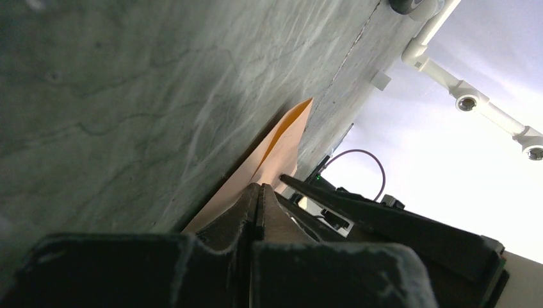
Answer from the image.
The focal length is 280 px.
Q: From where this photo was taken, how far away is the spot at pixel x=268, y=233?
[a] 3.2 in
[b] 4.6 in
A: a
Q: Could you estimate how far the spot at pixel x=437, y=244 is from the camera?
[a] 2.9 in
[b] 5.9 in
A: b
Q: How far away from the viewer does the spot at pixel x=463, y=183 sit?
[a] 16.8 in
[b] 30.3 in
[c] 9.4 in
[d] 54.4 in
A: b
Q: Could you tell me how far apart the spot at pixel x=492, y=166 and the spot at pixel x=259, y=113 really are?
[a] 3.3 in
[b] 7.2 in
[c] 33.5 in
[d] 15.5 in
A: c
Q: Of the spot at pixel x=259, y=113 and the spot at pixel x=349, y=69, which one is farther from the camera?
[a] the spot at pixel x=259, y=113
[b] the spot at pixel x=349, y=69
A: b
Q: Distance of the spot at pixel x=492, y=166 from the lens?
[a] 62.8 in
[b] 28.0 in
[c] 41.9 in
[d] 94.0 in
A: b
